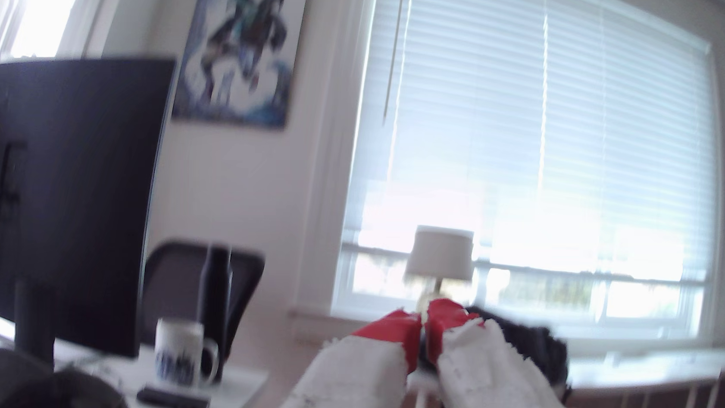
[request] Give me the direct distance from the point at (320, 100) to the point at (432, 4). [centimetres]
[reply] 74.9 cm
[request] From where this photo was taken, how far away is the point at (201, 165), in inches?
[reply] 88.9 in
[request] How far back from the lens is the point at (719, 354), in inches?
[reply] 94.7 in
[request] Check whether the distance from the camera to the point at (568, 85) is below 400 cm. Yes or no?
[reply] yes
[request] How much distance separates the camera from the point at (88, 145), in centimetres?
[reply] 69.8 cm
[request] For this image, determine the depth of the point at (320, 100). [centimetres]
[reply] 231.1 cm
